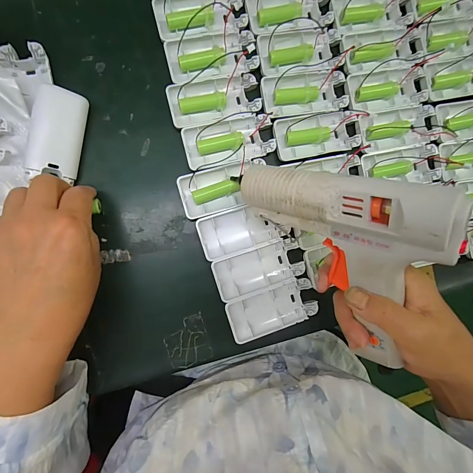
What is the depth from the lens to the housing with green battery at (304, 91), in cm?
32.7
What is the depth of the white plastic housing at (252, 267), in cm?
32.0
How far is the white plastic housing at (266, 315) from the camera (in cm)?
31.9
